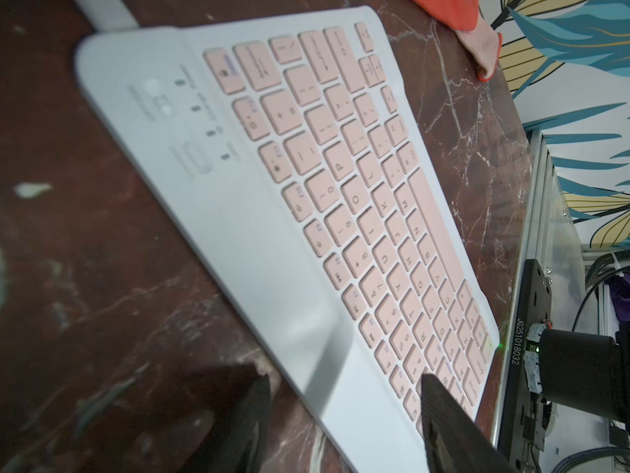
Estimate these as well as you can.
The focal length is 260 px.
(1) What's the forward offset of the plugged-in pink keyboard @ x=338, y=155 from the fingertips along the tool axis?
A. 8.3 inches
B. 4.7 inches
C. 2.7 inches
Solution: C. 2.7 inches
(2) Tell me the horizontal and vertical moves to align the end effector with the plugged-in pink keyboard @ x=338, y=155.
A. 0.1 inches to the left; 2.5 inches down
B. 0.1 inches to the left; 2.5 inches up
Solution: B. 0.1 inches to the left; 2.5 inches up
